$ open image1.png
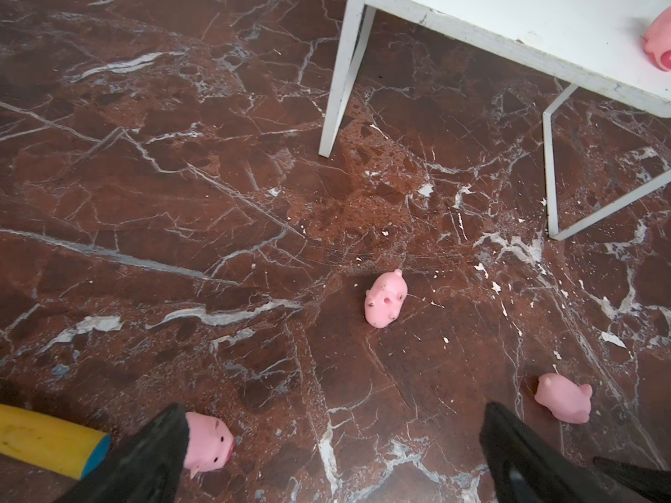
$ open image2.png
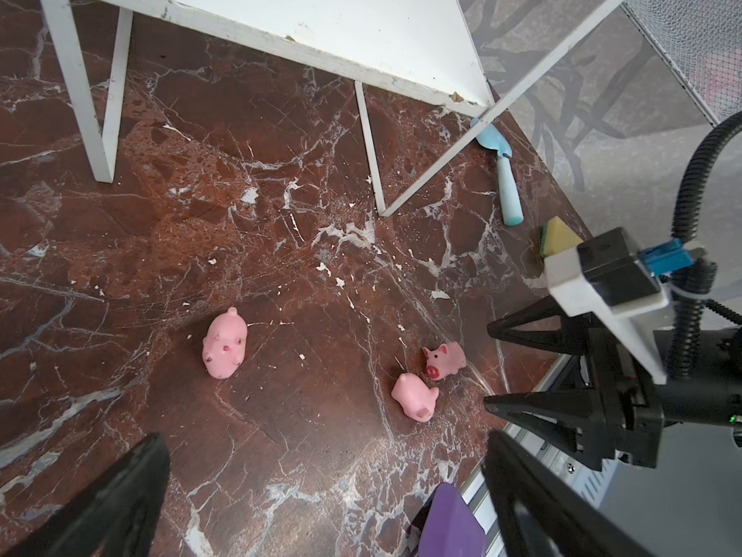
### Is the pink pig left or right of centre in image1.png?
right

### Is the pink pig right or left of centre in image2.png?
left

